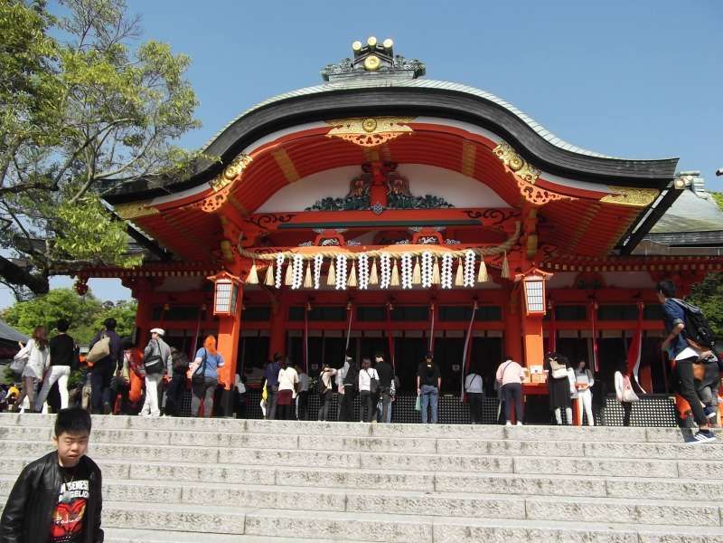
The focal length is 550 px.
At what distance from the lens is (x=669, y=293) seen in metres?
6.38

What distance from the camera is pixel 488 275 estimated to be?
12.9 m

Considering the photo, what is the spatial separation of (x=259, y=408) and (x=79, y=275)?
5386mm

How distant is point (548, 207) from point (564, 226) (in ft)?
2.74

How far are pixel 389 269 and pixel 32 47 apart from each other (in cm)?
712

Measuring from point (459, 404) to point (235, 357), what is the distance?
16.6 feet

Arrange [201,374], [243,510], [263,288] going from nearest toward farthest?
[243,510], [201,374], [263,288]

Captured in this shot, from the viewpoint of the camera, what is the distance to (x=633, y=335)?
41.3ft

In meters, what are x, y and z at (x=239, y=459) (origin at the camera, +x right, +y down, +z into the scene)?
(-1.40, 2.15, 6.29)

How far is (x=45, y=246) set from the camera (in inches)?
362

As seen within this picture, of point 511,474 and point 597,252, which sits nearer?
point 511,474

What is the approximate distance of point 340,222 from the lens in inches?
469

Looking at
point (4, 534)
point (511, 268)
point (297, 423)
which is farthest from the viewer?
point (511, 268)

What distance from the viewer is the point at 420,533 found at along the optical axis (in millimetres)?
4441

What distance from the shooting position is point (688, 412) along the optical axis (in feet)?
25.2

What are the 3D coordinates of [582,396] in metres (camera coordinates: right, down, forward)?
(4.41, 2.50, 10.94)

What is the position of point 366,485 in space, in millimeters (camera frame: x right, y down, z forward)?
(50, 2145, 5500)

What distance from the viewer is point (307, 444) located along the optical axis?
660 cm

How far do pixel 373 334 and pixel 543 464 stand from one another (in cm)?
813

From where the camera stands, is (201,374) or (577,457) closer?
(577,457)

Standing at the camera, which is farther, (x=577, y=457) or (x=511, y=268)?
(x=511, y=268)

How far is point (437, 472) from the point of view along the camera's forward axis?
18.8 feet

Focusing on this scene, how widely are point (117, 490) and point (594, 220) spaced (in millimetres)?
9580
